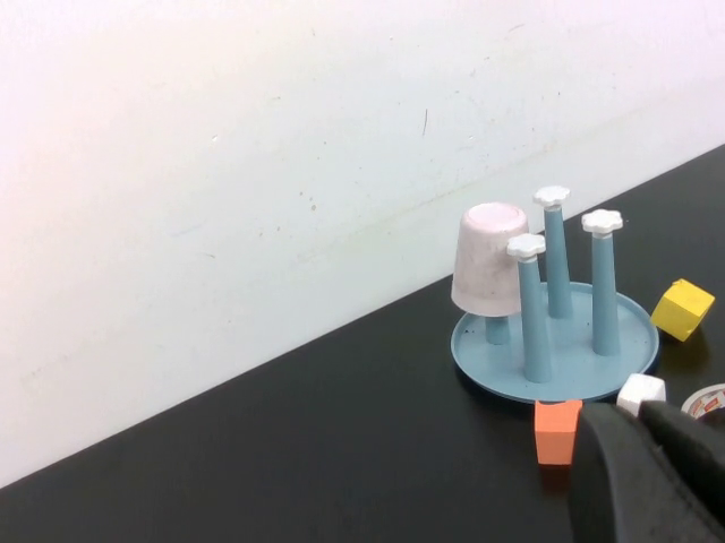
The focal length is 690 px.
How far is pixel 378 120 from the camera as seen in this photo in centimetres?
72.1

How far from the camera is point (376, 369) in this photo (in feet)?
2.293

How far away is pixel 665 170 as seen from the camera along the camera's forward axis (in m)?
1.012

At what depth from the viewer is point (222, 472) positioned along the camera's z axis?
60.3 centimetres

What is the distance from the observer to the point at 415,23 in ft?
2.300

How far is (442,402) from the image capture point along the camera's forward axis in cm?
63.6

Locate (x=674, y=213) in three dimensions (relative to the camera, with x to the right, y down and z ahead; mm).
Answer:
(402, -85, 903)

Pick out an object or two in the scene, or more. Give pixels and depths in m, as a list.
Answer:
- cup (488, 260): 0.633 m
- stand (572, 379): 0.639 m

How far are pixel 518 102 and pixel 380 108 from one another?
19.5 centimetres

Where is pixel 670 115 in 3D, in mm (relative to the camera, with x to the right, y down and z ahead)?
(427, -229, 976)

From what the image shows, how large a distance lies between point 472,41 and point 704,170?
464mm

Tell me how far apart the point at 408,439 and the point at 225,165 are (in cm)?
30.3

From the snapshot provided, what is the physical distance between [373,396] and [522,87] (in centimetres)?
41.0

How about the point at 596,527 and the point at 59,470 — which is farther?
the point at 59,470

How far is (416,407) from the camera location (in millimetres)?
636

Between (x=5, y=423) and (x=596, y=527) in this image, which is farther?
(x=5, y=423)

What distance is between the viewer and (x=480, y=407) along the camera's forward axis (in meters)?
0.621
